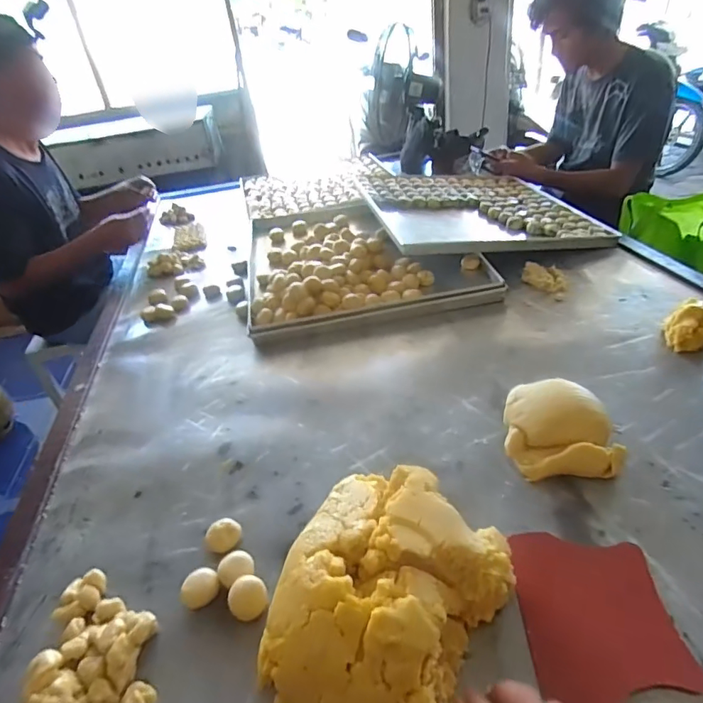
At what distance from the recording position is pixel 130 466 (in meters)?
0.69

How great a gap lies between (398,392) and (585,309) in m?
0.39

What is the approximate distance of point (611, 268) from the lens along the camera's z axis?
37.91 inches

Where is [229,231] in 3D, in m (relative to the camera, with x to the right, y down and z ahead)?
(-0.343, -0.335, 1.353)

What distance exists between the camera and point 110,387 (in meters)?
0.85

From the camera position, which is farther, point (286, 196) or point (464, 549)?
point (286, 196)

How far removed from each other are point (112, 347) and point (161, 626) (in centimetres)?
59.8

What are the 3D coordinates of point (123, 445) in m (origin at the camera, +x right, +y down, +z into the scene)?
(-0.345, 0.142, 0.731)

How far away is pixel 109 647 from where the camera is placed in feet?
1.50

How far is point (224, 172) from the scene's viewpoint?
2672mm

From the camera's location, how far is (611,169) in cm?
136.4

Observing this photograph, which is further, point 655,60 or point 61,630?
point 655,60

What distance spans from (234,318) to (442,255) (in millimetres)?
455

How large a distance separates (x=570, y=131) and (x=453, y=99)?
78.1 cm

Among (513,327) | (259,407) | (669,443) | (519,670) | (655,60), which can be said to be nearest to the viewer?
(519,670)

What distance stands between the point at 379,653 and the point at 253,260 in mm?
932

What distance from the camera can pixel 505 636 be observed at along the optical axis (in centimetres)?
45.6

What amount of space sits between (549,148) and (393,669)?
64.19 inches

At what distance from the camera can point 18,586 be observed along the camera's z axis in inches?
21.96

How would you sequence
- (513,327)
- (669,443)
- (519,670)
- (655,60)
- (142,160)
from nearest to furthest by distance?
(519,670) → (669,443) → (513,327) → (655,60) → (142,160)

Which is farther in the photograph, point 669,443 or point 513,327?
point 513,327

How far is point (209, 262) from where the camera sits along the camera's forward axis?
4.011 feet

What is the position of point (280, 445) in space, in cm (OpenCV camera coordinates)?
(-10.0, 13.4, 68.8)
